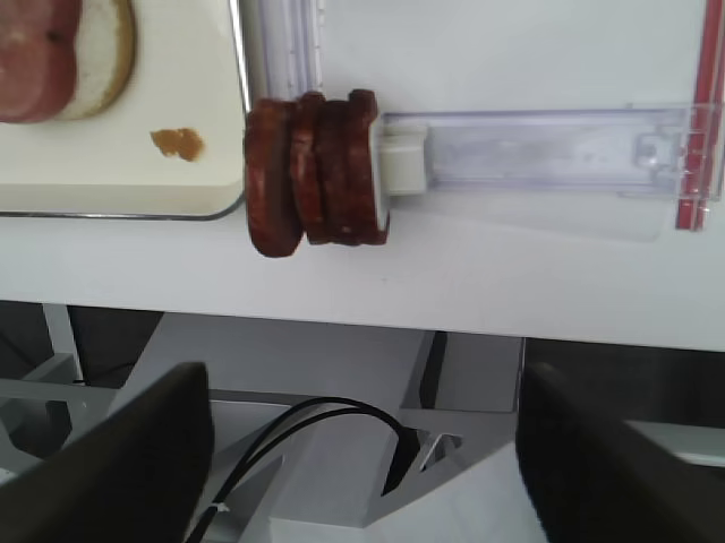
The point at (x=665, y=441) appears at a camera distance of 0.249 m.
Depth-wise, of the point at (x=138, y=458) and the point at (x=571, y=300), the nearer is the point at (x=138, y=458).
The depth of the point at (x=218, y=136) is 0.261 m.
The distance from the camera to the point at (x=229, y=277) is 0.290 m.
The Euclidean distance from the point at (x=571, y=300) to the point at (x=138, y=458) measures 0.215 m.
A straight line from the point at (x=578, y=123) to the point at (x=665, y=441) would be 0.147 m long.
